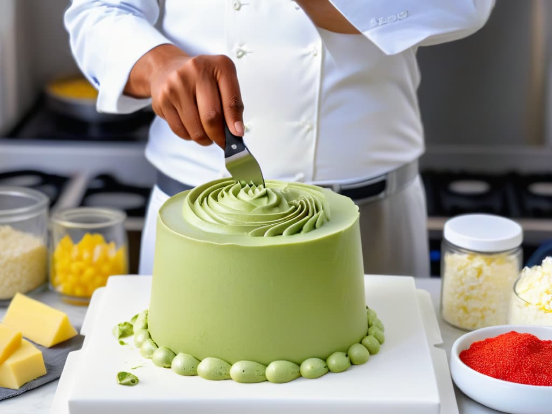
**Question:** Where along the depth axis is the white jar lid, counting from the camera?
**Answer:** About 125.5 centimeters.

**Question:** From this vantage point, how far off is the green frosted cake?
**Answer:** I'd estimate 108.2 centimeters.

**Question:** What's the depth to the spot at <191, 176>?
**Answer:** Close to 141.0 centimeters.

